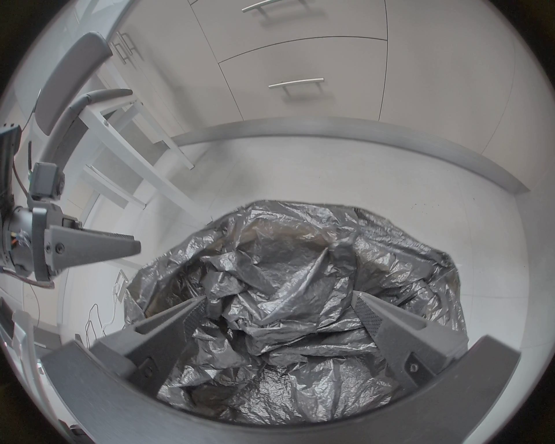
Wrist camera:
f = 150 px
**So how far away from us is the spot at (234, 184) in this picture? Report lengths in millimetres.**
I'd estimate 497 millimetres.

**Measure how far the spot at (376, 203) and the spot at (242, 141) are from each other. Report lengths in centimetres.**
approx 59.9 centimetres

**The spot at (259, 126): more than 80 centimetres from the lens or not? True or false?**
False.

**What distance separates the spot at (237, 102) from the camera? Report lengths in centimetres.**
It's roughly 42.7 centimetres from the lens.

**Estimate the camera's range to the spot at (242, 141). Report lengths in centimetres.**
That's 63.0 centimetres.

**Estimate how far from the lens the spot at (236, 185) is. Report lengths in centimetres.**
Maybe 49.2 centimetres.

